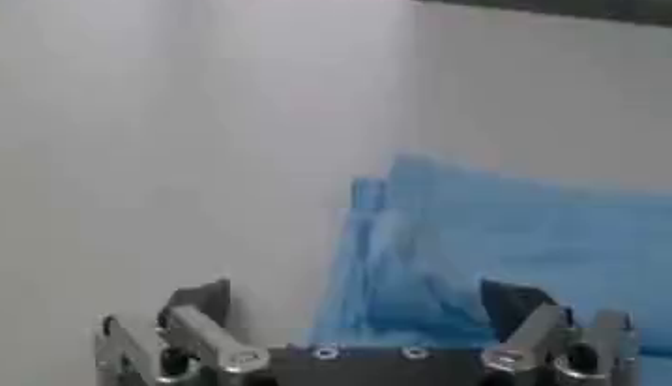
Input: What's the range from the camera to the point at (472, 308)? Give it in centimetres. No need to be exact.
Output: ~23 cm.
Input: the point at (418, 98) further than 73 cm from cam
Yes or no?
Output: No.
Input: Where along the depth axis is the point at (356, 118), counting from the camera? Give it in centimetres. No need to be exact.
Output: ~37 cm.
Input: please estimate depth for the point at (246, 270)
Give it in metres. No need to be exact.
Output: ~0.25 m.
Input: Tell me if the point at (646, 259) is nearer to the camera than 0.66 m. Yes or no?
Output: Yes.
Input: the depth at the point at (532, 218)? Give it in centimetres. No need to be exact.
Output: ~29 cm.
